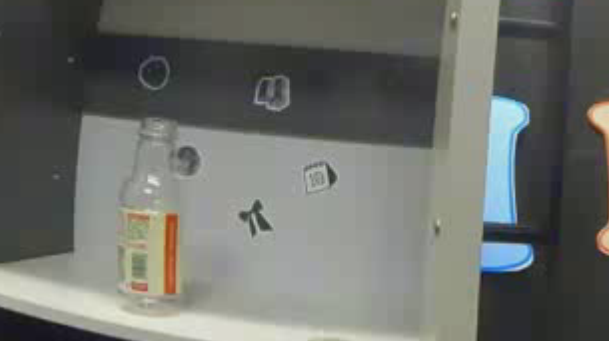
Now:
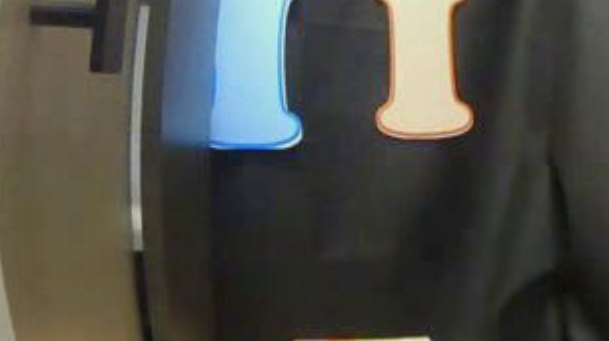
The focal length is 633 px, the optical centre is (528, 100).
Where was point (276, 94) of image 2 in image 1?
[509, 221]
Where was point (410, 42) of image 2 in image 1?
out of view
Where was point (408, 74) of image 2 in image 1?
out of view
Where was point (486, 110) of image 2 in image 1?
out of view
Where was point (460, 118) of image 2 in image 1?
out of view
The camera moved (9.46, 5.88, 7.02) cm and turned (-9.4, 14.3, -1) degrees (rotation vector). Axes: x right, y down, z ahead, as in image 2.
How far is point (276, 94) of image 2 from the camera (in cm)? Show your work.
In image 1: (509, 221)
Lens distortion: too large to triangulate
Estimated depth ≈ 82.2 cm
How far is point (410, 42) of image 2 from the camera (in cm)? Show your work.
In image 1: out of view, so can't triangulate
Estimated depth ≈ 100.9 cm
